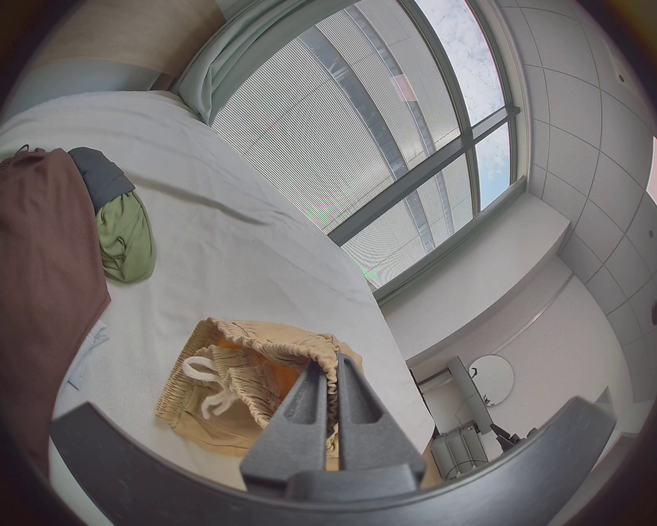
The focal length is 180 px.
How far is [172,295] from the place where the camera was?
0.22 meters

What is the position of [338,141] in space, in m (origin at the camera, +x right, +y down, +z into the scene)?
(0.072, -0.823, 1.054)

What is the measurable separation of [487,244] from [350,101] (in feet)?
6.82

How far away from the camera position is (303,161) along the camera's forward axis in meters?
1.08

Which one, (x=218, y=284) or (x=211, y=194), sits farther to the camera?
(x=211, y=194)

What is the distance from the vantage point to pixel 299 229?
91.9cm

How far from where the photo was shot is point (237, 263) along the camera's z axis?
38.5cm

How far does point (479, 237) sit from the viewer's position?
5.668 feet

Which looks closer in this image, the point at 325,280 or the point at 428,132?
the point at 325,280

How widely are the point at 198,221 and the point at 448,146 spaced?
1.90m

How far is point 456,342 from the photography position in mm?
1836

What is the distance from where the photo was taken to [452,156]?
118.9 centimetres

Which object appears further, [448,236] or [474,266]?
[448,236]

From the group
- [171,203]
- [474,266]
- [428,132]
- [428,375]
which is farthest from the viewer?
[428,375]

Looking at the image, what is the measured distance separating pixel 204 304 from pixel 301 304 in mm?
284

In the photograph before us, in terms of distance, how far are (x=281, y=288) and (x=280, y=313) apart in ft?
0.28

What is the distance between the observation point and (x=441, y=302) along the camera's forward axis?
174.0cm

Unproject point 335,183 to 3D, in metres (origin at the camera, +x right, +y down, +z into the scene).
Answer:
(0.062, -0.604, 1.269)

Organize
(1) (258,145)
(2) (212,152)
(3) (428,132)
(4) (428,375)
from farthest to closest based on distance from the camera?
1. (4) (428,375)
2. (3) (428,132)
3. (1) (258,145)
4. (2) (212,152)

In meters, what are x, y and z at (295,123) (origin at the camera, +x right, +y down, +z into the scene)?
(-0.196, -0.857, 0.900)

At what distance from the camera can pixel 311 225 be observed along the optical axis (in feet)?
3.88

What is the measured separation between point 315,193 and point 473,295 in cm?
189.6

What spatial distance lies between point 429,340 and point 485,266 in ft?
3.46
